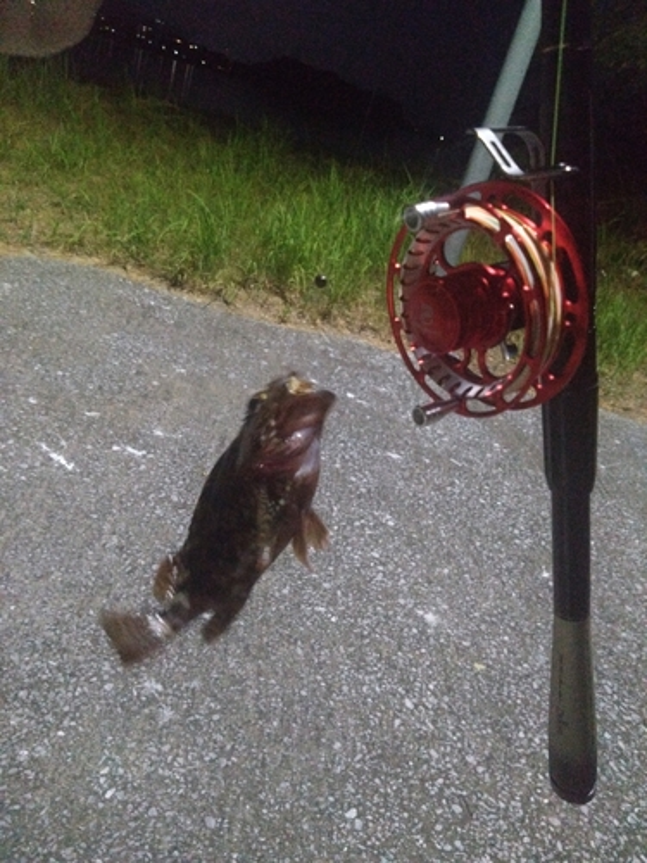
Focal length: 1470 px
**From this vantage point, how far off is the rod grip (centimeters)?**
Around 59.8 centimetres

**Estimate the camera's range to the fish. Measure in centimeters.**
Around 55.6 centimetres

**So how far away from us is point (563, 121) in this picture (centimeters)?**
Around 53.6 centimetres

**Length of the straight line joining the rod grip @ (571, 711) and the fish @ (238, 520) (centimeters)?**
Around 16.1 centimetres

